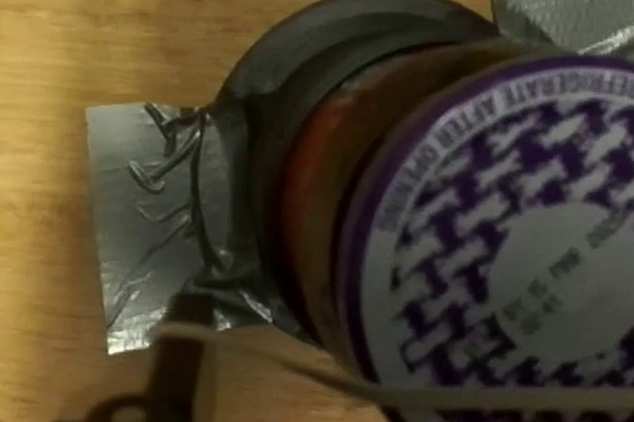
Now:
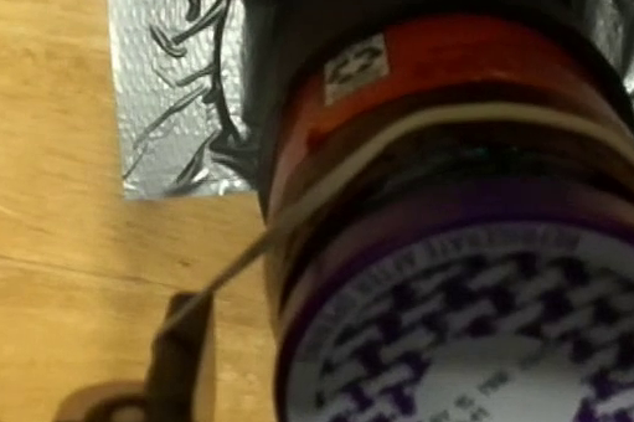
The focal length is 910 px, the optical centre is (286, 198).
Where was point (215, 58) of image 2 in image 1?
[193, 191]
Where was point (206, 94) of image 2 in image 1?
[186, 229]
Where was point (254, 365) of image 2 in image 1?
out of view
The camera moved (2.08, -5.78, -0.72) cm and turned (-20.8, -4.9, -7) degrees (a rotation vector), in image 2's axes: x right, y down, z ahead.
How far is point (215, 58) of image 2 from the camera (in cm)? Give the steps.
In image 1: (193, 191)
Lens distortion: small
Corrected for the turn = (193, 191) rotated by (20.8, 4.9, 7) degrees = (291, -162)
Parallax in y = -162 - 58 = -220 px
Pixels from centre = -162 - 198 = -360 px
Depth = (focal length × move down - pixels from centre × move ahead) / parallax = (910 × (-5.78) - (-360) × (-0.72)) / (-220) = (-5259.8 - 259.2) / (-220) = -5519 / (-220) = 25.1 cm
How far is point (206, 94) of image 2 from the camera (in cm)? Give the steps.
In image 1: (186, 229)
Lens distortion: small
Corrected for the turn = (186, 229) rotated by (20.8, 4.9, 7) degrees = (279, -120)
Parallax in y = -120 - 94 = -214 px
Pixels from centre = -120 - 198 = -318 px
Depth = (focal length × move down - pixels from centre × move ahead) / parallax = (910 × (-5.78) - (-318) × (-0.72)) / (-214) = (-5259.8 - 228.96) / (-214) = -5488.76 / (-214) = 25.6 cm
